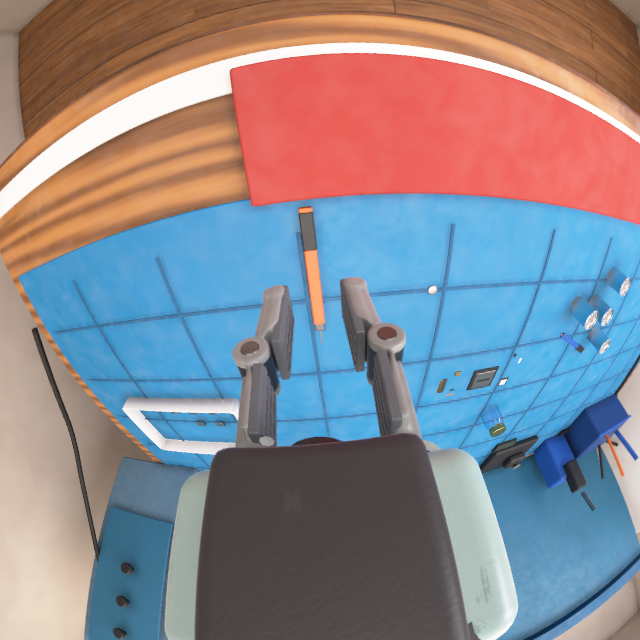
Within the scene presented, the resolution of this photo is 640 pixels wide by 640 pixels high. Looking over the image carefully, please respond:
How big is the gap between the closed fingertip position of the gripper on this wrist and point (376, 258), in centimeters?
23.4

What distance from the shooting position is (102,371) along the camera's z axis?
47.2 cm

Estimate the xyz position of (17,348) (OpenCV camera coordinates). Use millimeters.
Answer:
(-1475, 139, 739)

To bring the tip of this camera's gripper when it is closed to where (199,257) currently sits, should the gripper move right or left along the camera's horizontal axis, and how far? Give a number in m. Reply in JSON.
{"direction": "left", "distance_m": 0.158}

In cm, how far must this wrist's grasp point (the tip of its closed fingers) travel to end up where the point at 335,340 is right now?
29.4

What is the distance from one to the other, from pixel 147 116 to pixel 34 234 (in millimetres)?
321

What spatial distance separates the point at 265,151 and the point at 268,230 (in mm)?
97

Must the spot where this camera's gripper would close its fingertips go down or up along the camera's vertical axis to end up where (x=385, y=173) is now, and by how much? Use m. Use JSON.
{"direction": "up", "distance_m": 0.162}

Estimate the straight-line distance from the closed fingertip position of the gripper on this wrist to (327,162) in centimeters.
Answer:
21.1

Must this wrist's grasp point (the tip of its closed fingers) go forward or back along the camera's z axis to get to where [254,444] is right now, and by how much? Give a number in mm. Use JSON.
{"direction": "back", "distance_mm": 59}

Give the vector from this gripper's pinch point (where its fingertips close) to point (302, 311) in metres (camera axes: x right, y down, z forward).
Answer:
(-0.024, -0.011, 0.255)

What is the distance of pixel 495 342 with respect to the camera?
446 mm

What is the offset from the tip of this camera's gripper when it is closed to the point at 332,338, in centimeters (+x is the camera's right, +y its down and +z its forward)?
(2.1, 3.0, 28.8)

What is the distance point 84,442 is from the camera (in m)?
1.090

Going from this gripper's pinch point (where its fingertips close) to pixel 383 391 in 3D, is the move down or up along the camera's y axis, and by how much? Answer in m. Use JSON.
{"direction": "down", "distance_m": 0.024}

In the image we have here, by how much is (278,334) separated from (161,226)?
0.980ft

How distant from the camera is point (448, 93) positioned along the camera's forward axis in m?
0.206

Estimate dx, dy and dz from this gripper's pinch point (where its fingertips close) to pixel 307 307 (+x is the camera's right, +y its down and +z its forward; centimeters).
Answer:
(-1.6, -1.6, 24.8)

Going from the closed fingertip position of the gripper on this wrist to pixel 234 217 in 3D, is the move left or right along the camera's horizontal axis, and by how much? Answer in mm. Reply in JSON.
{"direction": "left", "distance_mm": 102}

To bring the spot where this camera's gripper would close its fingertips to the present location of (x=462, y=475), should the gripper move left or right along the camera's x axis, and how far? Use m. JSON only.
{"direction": "right", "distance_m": 0.031}
